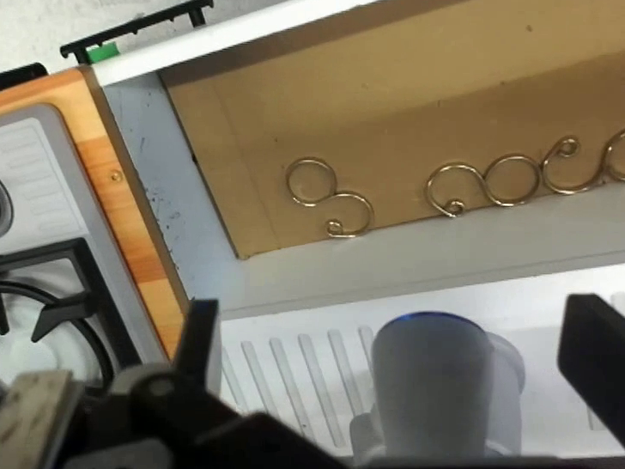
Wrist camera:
(1) Depth reading at the spot at (x=379, y=188)? Use a full sentence.
Solution: Relative to the camera, the spot at (x=379, y=188) sits at a depth of 43.3 centimeters.
(2) Let me know the depth of the spot at (x=256, y=368). Use a full sentence.
Solution: The range from the camera to the spot at (x=256, y=368) is 39.5 centimeters.
(3) I'm trying to figure out if the spot at (x=185, y=393) or the spot at (x=575, y=250) is closer to the camera. Which? Use a full sentence.
Solution: Measured from the camera, the closer of the spot at (x=185, y=393) and the spot at (x=575, y=250) is the spot at (x=185, y=393).
(4) Camera distance of the spot at (x=375, y=334)? Use a full sentence.
Solution: The camera's distance to the spot at (x=375, y=334) comes out to 36.7 centimeters.
(5) The spot at (x=449, y=114) — depth? Use a full sentence.
Solution: The camera sees the spot at (x=449, y=114) at a depth of 40.2 centimeters.
(6) Need depth of the spot at (x=585, y=6) from the camera. Use a full sentence.
Solution: The range from the camera to the spot at (x=585, y=6) is 35.7 centimeters.
(7) Could you tell me how far apart the spot at (x=585, y=6) and the spot at (x=449, y=114) really are? Use a full sentence.
Solution: The spot at (x=449, y=114) lies at a distance from the spot at (x=585, y=6) of about 9.3 centimeters.
